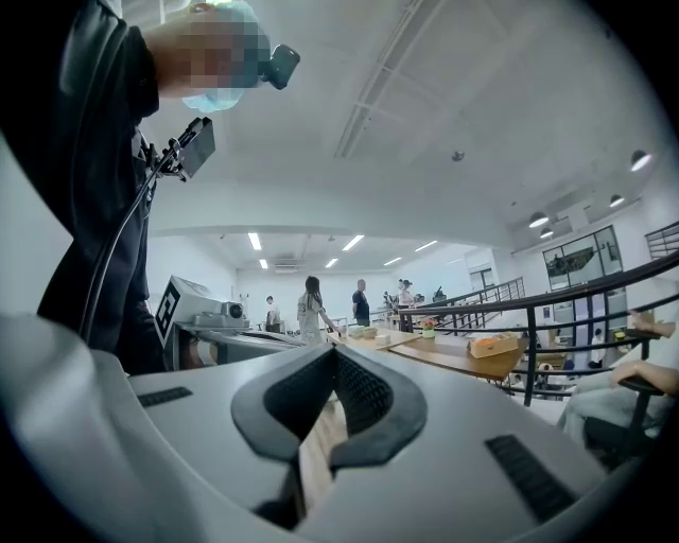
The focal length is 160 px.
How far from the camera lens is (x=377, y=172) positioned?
8.097 feet

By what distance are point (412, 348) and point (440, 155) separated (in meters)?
3.35

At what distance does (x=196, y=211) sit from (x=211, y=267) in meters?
3.51

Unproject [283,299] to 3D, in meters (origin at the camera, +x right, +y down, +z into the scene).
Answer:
(-2.221, 1.316, 6.455)

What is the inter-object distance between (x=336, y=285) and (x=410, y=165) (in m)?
5.09

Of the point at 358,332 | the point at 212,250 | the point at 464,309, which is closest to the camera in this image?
the point at 464,309

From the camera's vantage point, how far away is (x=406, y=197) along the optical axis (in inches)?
101.17

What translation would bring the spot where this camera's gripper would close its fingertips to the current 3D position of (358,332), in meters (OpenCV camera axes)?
(0.285, 0.793, 1.903)

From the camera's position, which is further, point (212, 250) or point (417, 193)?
point (212, 250)

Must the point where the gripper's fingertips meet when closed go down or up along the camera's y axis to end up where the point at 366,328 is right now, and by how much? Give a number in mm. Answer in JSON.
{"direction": "down", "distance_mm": 749}

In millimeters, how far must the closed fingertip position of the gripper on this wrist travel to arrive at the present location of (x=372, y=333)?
2043

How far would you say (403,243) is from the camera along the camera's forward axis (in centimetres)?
581.5

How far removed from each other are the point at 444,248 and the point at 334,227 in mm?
5631

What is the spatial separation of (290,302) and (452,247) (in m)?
6.91

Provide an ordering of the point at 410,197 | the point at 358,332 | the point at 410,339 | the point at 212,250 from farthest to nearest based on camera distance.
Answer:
the point at 212,250, the point at 410,197, the point at 358,332, the point at 410,339

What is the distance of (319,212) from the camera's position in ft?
6.61

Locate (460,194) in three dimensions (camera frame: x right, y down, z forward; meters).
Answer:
(2.995, -1.780, 3.103)

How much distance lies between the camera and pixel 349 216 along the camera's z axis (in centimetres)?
213.7

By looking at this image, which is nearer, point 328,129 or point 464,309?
point 464,309

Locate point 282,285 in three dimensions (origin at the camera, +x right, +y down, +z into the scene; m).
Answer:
(-2.271, 0.740, 6.504)

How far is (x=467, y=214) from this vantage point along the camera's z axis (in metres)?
3.11

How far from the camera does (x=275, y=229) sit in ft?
6.22

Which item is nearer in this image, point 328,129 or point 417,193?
point 328,129

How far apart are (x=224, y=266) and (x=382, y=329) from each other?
575.7 cm

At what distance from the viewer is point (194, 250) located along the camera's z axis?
3.36 meters

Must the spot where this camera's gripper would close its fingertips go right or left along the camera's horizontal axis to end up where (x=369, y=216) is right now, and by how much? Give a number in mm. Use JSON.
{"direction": "right", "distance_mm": 484}

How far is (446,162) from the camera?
252.7 cm
